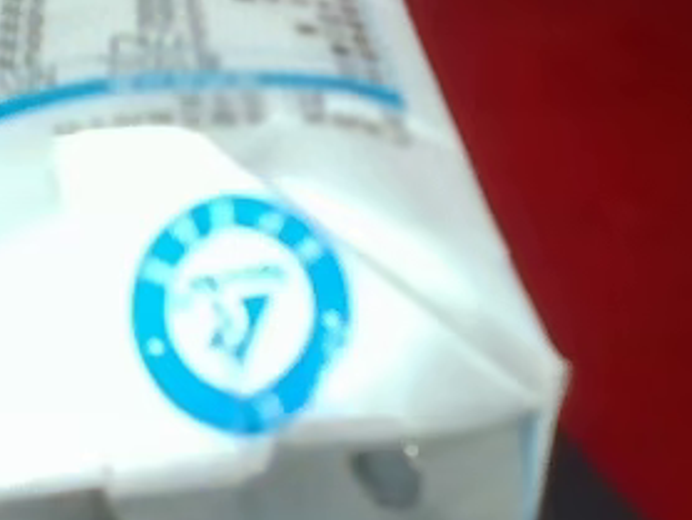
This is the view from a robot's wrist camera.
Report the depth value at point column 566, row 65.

39.7 centimetres

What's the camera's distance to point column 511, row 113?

39.6 centimetres

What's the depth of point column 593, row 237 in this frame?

38.8 centimetres

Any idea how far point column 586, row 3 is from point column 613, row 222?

6.0 centimetres

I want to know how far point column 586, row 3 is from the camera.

40.0 centimetres

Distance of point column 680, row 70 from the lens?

39.4 centimetres

